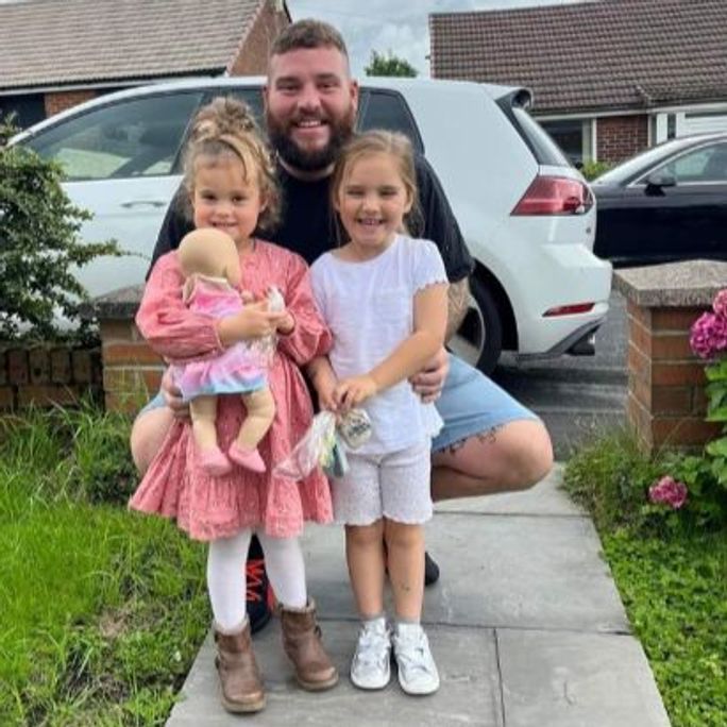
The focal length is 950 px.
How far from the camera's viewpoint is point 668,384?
339 cm

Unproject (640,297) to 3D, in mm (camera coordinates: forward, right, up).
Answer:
(3346, 979, 235)

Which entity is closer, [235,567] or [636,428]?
[235,567]

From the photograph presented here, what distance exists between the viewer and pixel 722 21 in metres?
22.4

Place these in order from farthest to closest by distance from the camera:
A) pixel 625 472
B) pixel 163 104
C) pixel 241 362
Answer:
pixel 163 104 > pixel 625 472 > pixel 241 362

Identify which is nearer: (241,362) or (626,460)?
(241,362)

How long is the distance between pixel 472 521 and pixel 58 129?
320cm

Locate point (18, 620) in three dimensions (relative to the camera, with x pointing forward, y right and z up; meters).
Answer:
(2.59, -0.94, -0.70)

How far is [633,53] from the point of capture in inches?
875

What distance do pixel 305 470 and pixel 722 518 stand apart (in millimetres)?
1743

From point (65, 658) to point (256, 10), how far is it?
23.4 m

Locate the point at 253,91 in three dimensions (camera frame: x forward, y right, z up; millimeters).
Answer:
(5168, -601, 1483)

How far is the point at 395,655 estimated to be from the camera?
2.39m

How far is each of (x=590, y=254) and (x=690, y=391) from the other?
69.9 inches

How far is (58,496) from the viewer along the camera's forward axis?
3.45 meters

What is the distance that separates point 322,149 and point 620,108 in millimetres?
19716

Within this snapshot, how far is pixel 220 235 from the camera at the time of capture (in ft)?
6.92

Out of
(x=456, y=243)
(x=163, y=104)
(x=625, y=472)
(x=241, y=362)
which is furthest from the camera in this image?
(x=163, y=104)

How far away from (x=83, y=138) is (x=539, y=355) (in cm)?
273

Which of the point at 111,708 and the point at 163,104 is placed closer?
the point at 111,708

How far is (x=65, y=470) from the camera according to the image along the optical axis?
3609 mm

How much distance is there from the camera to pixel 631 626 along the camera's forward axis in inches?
104

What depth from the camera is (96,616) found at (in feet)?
8.80
